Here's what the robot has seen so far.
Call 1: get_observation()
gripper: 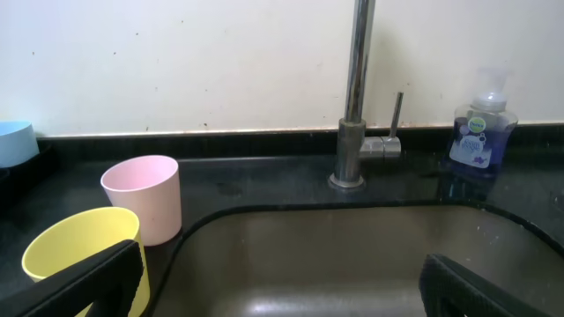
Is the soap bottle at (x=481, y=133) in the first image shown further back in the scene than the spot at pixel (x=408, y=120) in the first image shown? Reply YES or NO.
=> NO
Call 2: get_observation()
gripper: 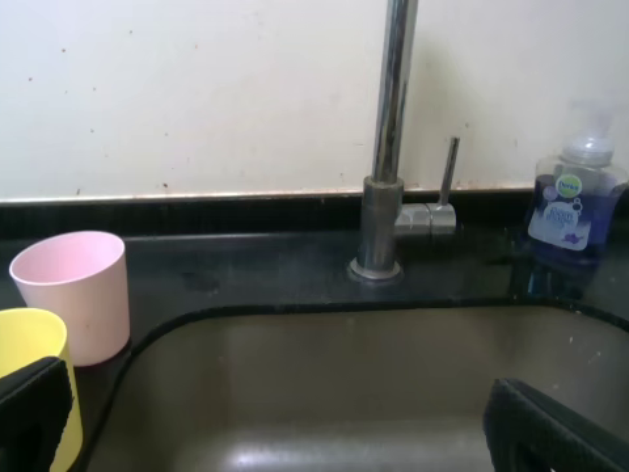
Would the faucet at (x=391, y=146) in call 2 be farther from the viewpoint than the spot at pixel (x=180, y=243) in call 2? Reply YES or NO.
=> NO
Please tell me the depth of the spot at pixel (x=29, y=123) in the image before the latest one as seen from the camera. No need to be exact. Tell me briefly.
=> Close to 443 millimetres.
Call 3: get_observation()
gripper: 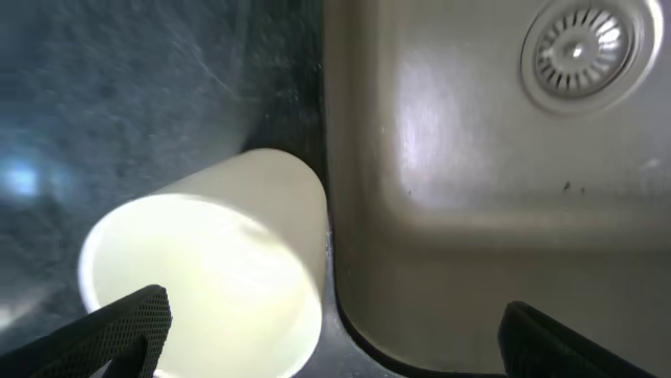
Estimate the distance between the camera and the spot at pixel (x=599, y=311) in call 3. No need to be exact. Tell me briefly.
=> Looks like 299 millimetres.
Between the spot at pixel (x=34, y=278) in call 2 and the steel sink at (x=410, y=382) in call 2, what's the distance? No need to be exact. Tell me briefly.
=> I get 343 millimetres.
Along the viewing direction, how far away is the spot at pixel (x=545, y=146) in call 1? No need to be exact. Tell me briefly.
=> 499 millimetres or so.
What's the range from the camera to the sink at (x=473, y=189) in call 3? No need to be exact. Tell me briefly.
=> That's 355 millimetres.
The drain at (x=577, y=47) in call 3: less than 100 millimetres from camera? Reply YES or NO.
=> NO
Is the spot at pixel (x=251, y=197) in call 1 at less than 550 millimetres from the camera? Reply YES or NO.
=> YES
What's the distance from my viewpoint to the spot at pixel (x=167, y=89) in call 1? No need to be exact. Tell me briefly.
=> Roughly 460 millimetres.
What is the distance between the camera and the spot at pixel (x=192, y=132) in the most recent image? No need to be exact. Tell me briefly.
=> 173 millimetres, roughly.
